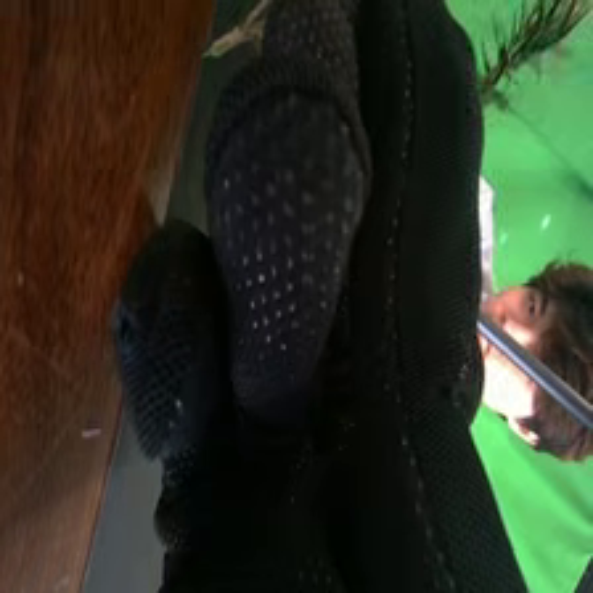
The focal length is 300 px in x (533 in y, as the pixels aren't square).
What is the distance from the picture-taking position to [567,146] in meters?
1.05

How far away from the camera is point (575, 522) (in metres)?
1.05

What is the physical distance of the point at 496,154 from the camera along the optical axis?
114.9cm

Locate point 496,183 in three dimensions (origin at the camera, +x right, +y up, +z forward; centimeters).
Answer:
(76.2, 24.0, 114.8)

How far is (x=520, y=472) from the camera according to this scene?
1.09 meters

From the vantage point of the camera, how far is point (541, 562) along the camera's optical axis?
3.527ft

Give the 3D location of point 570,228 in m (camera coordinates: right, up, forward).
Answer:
(0.990, 0.134, 1.082)

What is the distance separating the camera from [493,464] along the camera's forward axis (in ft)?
3.66

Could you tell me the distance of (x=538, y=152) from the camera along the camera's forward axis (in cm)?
110.7

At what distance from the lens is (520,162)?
1125mm

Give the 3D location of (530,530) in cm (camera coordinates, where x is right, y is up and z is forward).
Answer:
(84.5, -48.6, 108.2)

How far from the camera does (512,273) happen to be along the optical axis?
44.15 inches
